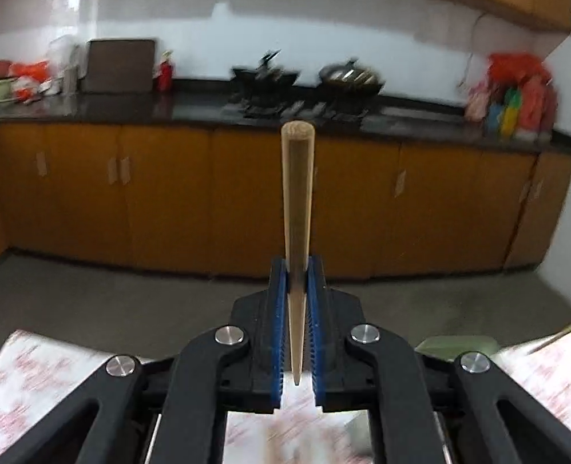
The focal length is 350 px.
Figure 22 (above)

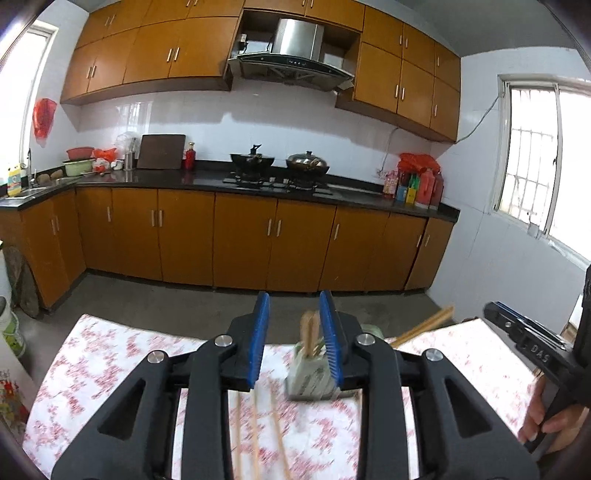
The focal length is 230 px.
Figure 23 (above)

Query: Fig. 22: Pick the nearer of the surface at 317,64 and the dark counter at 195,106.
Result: Looks like the dark counter at 195,106.
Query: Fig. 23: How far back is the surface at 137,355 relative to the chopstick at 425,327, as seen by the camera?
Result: The surface at 137,355 is farther by 8 centimeters.
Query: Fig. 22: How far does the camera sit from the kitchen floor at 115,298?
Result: Maybe 142 centimeters.
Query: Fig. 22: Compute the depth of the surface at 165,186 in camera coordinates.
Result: Roughly 137 centimeters.
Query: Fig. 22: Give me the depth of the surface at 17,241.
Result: I'd estimate 146 centimeters.
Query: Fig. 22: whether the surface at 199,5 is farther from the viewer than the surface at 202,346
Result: yes
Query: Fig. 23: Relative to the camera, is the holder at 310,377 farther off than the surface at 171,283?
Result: no
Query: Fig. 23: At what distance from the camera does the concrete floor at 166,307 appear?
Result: Close to 128 centimeters.
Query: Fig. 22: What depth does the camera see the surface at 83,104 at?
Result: Around 137 centimeters.
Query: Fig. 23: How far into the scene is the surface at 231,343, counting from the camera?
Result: I'd estimate 8 centimeters.
